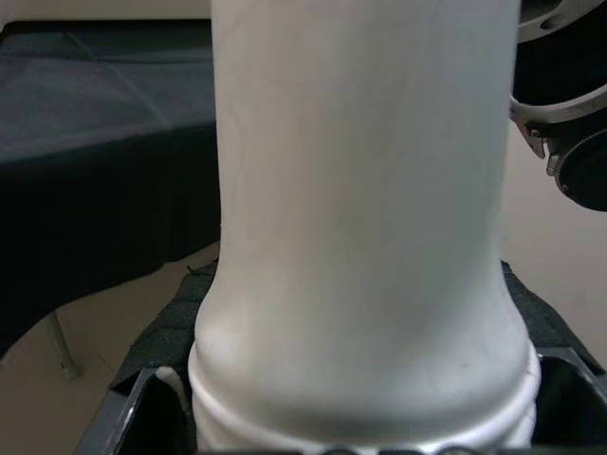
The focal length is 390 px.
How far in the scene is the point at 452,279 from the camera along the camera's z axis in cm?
6.1

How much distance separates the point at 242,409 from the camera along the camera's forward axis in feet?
0.183

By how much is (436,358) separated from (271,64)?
5.1 centimetres

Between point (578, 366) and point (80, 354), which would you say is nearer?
point (578, 366)

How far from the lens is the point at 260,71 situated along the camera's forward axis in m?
0.062

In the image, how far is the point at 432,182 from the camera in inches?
2.35

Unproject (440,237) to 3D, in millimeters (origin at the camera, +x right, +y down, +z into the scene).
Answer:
(21, 1, 61)

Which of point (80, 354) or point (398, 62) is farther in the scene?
point (80, 354)

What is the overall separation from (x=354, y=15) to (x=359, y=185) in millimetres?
24

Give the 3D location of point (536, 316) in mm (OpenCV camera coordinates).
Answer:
(41, 16, 68)

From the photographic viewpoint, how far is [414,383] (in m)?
0.055

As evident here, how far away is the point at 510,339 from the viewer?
6.0 cm

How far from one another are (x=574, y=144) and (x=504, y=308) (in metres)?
0.170

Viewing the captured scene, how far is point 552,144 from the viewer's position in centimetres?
19.8

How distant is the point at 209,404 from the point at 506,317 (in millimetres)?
49

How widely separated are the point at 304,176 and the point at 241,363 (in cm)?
3.0

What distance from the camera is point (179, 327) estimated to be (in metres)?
0.068

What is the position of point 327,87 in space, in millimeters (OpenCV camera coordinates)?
(3, -21, 57)

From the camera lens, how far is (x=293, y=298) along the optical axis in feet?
0.190
